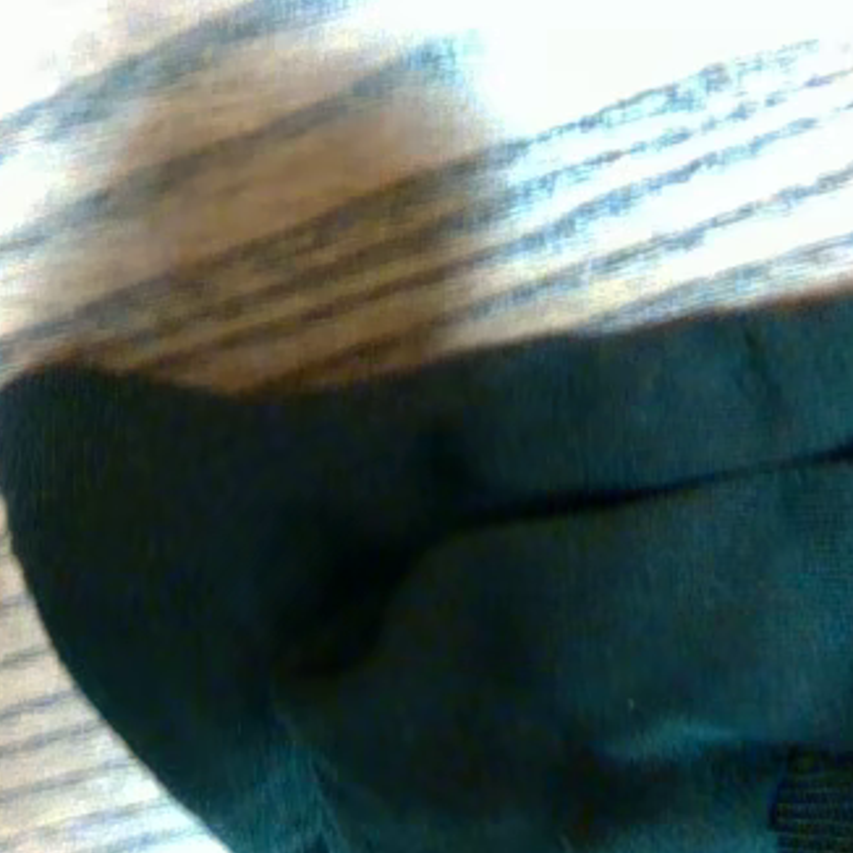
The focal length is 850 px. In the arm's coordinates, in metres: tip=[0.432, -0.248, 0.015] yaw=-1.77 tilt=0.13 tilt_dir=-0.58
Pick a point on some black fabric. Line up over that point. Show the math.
Black fabric: at (469, 603)
Spot straight below the gripper: (373, 737)
Offset right in the image ≈ 0.011 m
Offset up in the image ≈ 0.016 m
Image right, in the arm's axes = (cos(yaw), sin(yaw)) = (cos(-1.77), sin(-1.77)) = (-0.198, -0.980)
Image up, in the arm's axes = (-sin(yaw), cos(yaw)) = (0.980, -0.198)
Move = offset right × image right + offset up × image up = 0.011 × (-0.198, -0.980) + 0.016 × (0.980, -0.198) = (0.014, -0.014) m
Target = tip + move = (0.432, -0.248) + (0.014, -0.014) = (0.446, -0.262) m
Distance to move = √(0.014² + (-0.014)²) = 0.01980 m
Lined up already (within 0.02 m)? 0.01980 < 0.02, so yes
